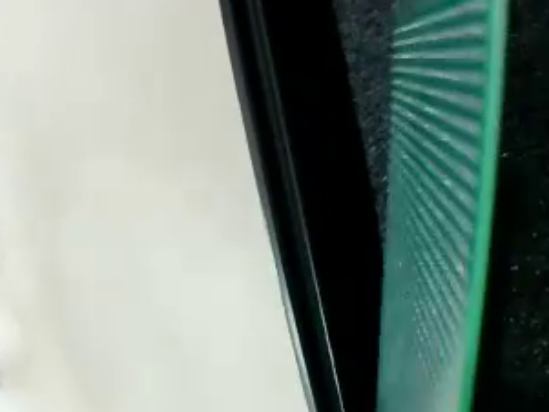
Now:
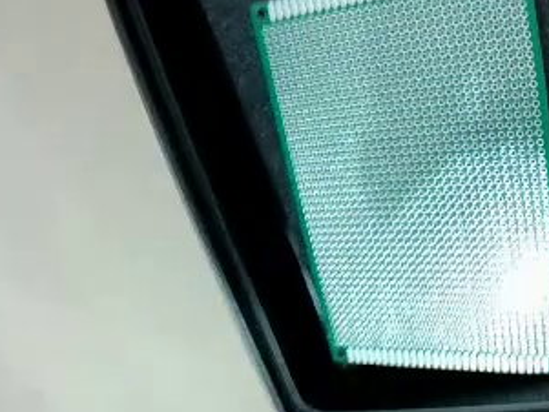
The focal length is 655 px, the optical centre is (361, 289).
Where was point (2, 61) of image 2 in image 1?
[132, 26]
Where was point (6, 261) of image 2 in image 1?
[110, 235]
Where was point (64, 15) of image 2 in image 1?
out of view
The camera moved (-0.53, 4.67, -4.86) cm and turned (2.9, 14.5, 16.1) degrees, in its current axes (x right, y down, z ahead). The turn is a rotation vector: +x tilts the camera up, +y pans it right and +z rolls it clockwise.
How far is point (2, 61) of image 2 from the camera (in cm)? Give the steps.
Match in image 1: (132, 26)
Lens distortion: too large to triangulate
Estimated depth ≈ 24.4 cm
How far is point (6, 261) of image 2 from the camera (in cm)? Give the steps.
Match in image 1: (110, 235)
Lens distortion: too large to triangulate
Estimated depth ≈ 30.3 cm
